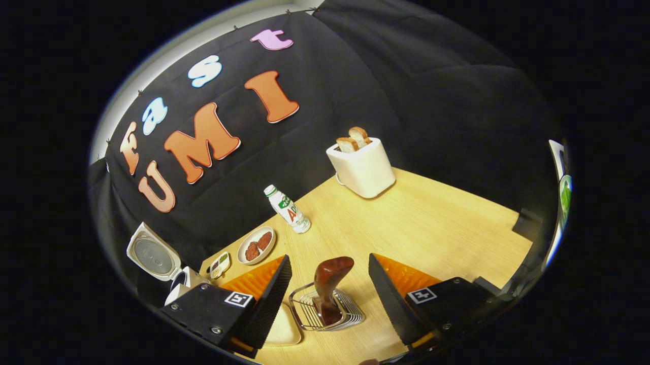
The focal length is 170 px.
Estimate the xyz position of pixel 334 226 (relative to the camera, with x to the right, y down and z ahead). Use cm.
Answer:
(2.4, 13.1, 44.3)

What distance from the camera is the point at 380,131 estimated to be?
799mm

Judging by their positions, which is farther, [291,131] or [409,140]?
[409,140]

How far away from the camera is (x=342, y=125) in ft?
2.421

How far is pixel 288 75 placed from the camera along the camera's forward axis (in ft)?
1.896

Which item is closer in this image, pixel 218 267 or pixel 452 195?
pixel 452 195

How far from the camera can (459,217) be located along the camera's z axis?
239mm

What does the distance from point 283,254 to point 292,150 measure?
0.511 metres

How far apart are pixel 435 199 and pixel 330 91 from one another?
0.688 metres

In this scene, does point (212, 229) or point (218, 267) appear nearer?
point (218, 267)

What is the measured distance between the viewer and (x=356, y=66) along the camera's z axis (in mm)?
622

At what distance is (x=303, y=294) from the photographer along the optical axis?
275 mm

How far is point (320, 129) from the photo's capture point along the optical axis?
0.723 meters

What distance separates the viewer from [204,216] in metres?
0.687

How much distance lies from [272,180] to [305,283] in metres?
0.558

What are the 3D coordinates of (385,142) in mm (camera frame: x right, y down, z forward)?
(332, -273, 835)

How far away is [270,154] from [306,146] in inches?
6.91

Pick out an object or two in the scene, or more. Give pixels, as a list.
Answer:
- wooden spoon [329, 289]
- wire chopstick holder [325, 311]
